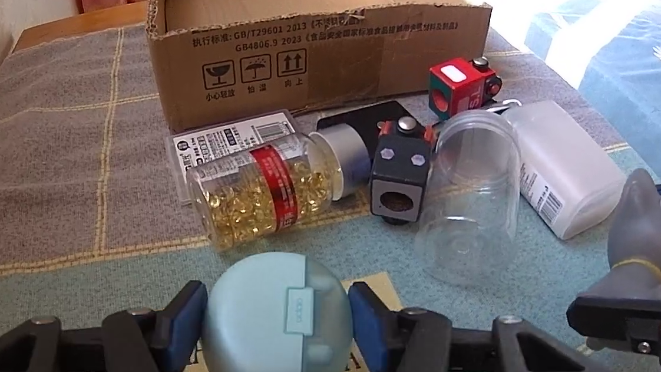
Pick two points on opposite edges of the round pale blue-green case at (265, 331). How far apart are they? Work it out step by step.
True span ≈ 4.5 cm
Opposite edges: (202, 331), (352, 331)
Span in pixels = 352 − 202 = 150 px
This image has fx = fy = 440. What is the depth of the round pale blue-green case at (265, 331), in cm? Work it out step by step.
Depth = focal length × true span / span in pixels = 440 × 4.5 / 150 = 13.2 cm
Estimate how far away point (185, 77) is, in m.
0.267
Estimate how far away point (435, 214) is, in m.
0.207
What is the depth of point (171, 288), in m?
0.216
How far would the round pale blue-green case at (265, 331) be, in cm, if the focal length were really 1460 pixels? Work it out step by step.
Depth = focal length × true span / span in pixels = 1460 × 4.5 / 150 = 43.8 cm
